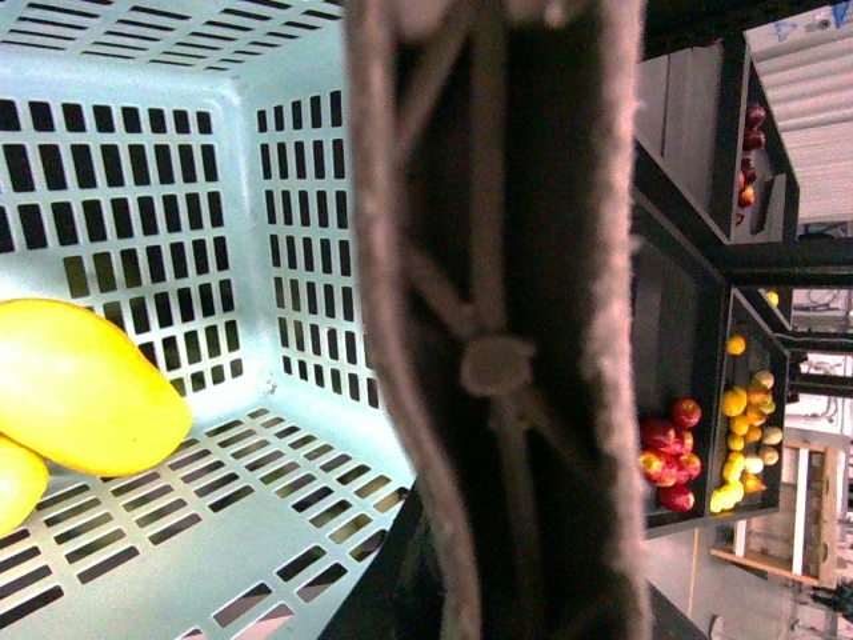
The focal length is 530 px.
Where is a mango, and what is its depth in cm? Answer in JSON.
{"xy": [81, 386], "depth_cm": 22.2}
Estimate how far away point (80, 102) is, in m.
0.26
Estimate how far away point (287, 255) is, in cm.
32.8
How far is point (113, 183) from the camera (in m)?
0.28
